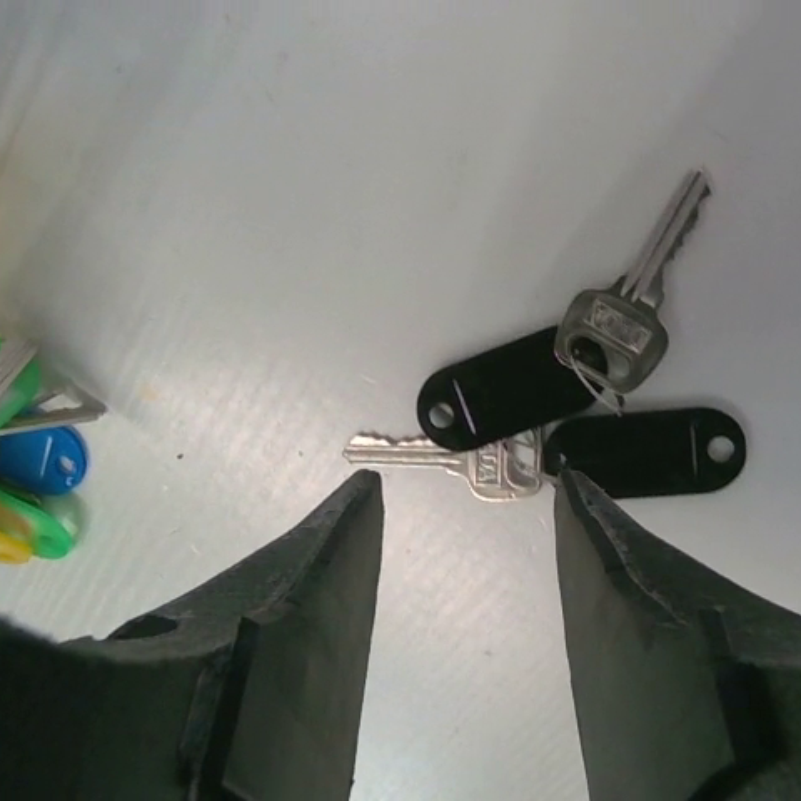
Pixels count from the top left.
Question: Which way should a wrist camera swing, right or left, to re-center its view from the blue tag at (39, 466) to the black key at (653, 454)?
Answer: Right

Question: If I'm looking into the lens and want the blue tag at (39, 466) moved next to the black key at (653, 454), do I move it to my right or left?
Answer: Left

